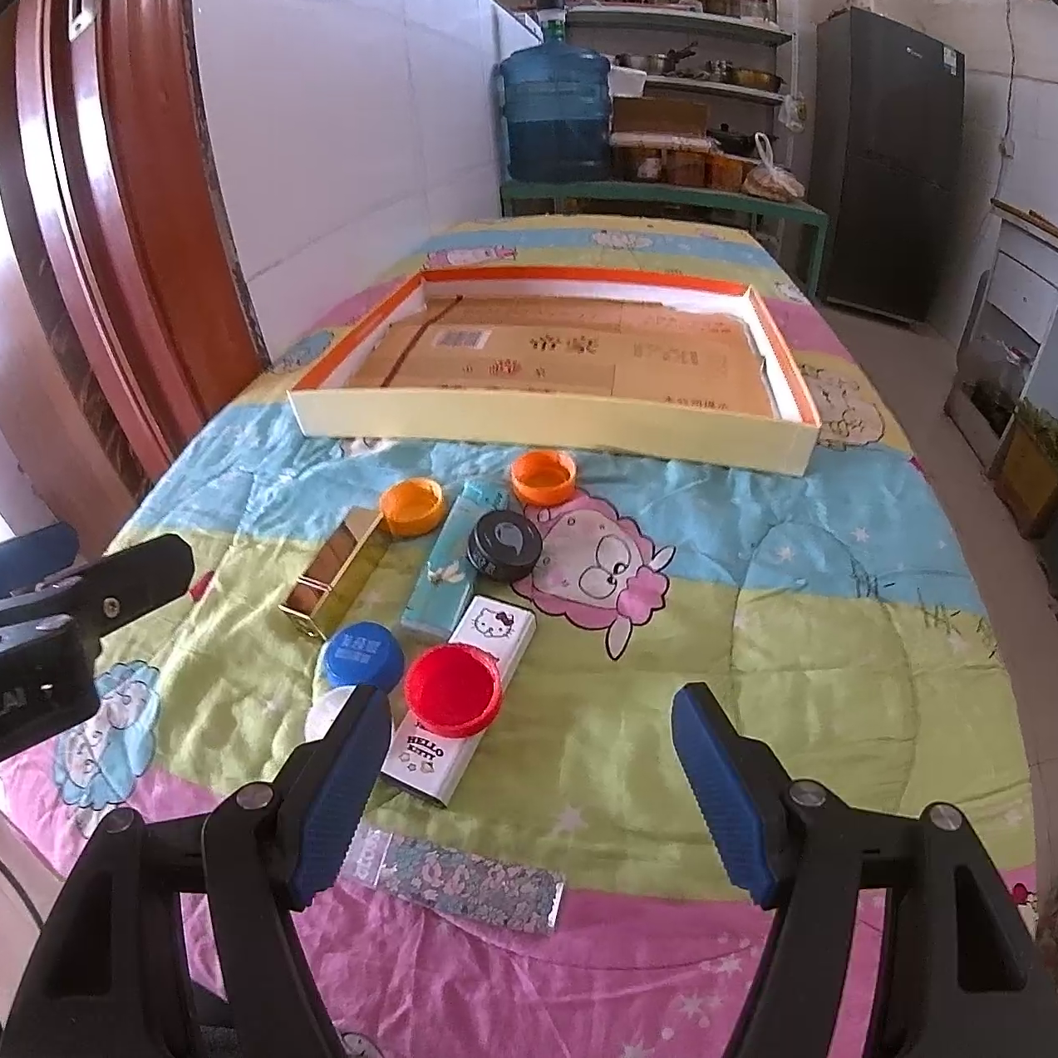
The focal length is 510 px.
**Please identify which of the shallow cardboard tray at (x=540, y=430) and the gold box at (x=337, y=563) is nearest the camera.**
gold box

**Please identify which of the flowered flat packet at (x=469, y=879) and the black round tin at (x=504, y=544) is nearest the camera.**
flowered flat packet

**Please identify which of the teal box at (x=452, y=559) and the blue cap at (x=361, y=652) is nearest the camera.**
blue cap

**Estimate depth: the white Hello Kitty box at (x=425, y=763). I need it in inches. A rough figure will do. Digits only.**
6

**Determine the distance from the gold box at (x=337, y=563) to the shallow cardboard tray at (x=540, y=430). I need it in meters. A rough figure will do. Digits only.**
0.12

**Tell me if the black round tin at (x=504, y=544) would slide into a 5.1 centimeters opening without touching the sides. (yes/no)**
yes

